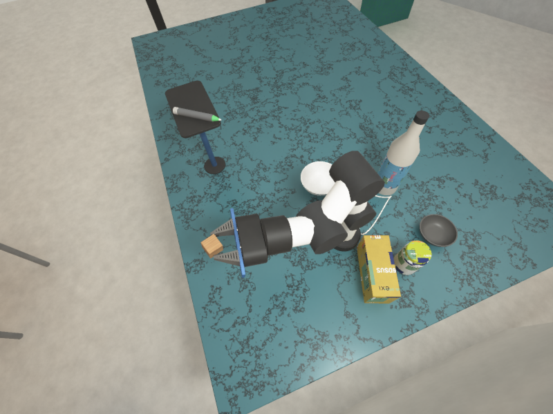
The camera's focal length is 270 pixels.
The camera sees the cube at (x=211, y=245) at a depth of 18.9 inches.
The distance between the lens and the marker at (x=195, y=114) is 28.0 inches.
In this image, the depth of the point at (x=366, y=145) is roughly 39.1 inches.
